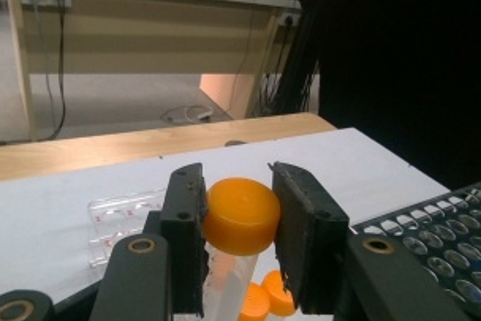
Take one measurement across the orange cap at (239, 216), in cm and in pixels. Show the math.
Real size ≈ 1.9 cm
Edge pixels: (209, 212), (277, 222)
Size in the image = √((277 − 209)² + (222 − 212)²) = 69 px
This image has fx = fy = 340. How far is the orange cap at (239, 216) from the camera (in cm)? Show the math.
Distance from the camera = focal length × real size ÷ size in the image = 340 × 1.9 ÷ 69 = 9.4 cm
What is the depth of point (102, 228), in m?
0.245
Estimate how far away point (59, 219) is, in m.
0.338
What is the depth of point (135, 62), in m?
1.547
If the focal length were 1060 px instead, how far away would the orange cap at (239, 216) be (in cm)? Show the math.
Distance from the camera = focal length × real size ÷ size in the image = 1060 × 1.9 ÷ 69 = 29.2 cm
